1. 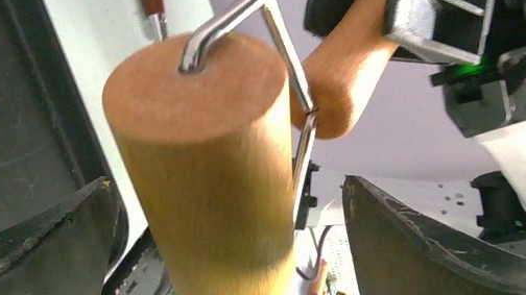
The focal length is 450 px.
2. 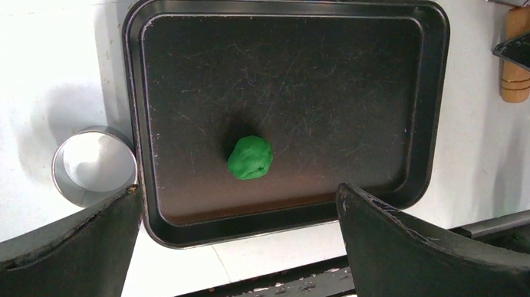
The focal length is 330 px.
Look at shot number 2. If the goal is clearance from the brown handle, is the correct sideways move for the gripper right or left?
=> Left.
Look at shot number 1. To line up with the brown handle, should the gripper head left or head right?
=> Right.
